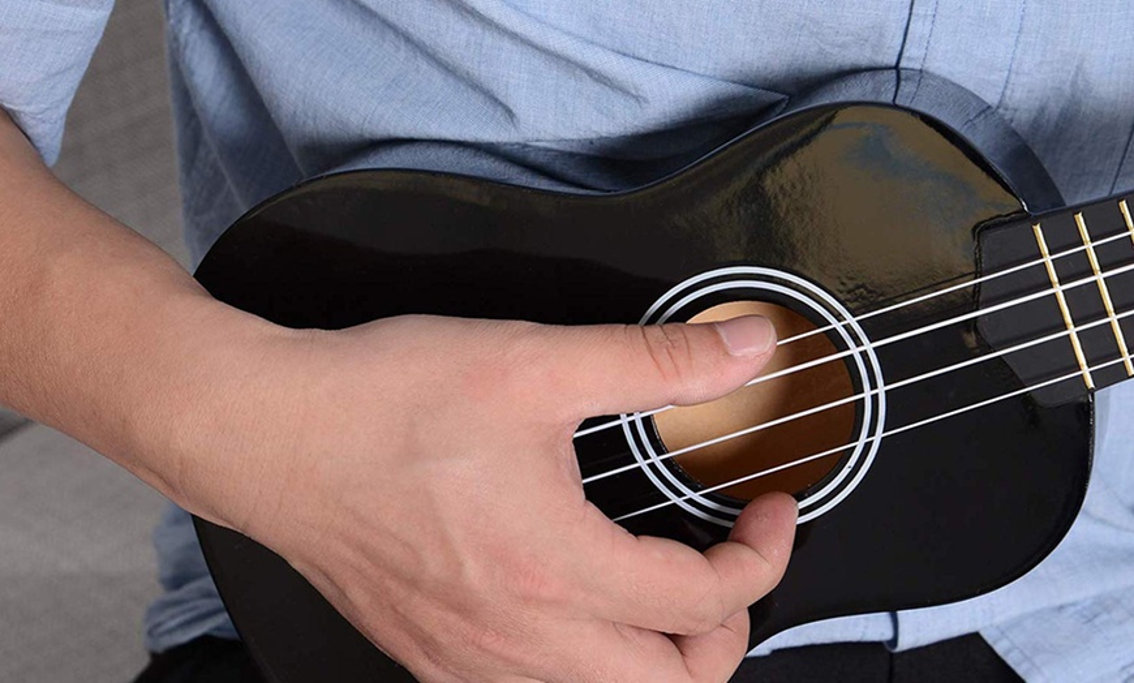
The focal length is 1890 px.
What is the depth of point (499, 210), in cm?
50.5
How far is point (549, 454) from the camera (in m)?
0.467
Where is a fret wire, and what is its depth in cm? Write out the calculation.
Location: (1064, 306)
Edge pixels: (1035, 223), (1092, 390)
Apparent size = √((1092 − 1035)² + (390 − 223)²) = 176 px
Real size ≈ 4.5 cm
Distance from the camera = focal length × real size ÷ apparent size = 1890 × 4.5 ÷ 176 = 48.3 cm
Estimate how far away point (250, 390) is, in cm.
47.5
